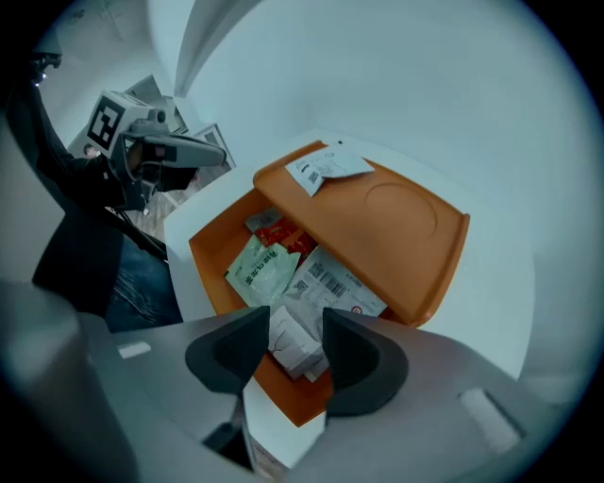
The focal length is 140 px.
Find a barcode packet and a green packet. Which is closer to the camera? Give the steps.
Barcode packet: at (335, 282), depth ≈ 15.1 cm
Green packet: at (264, 268), depth ≈ 17.4 cm
Depths: 15.1 < 17.4
Closer to the camera: barcode packet
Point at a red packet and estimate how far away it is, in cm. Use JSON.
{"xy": [275, 232], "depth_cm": 20.2}
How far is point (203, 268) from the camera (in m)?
0.158
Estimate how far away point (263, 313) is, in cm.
9.0
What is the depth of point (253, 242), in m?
0.198
